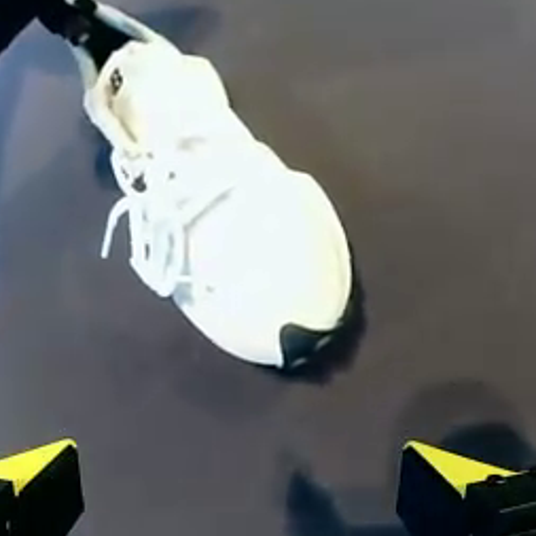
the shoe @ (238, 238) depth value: 22 cm
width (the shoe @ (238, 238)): 10 cm
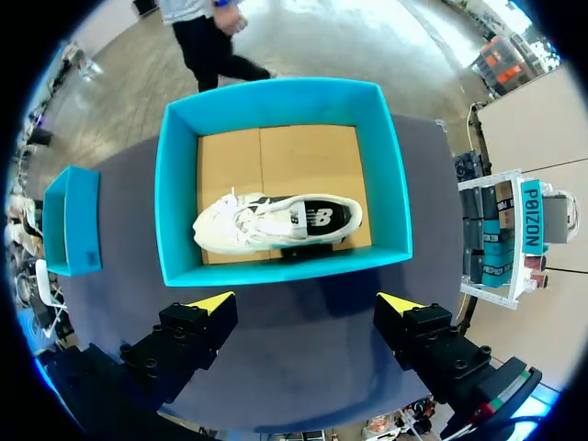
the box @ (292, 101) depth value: 30 cm
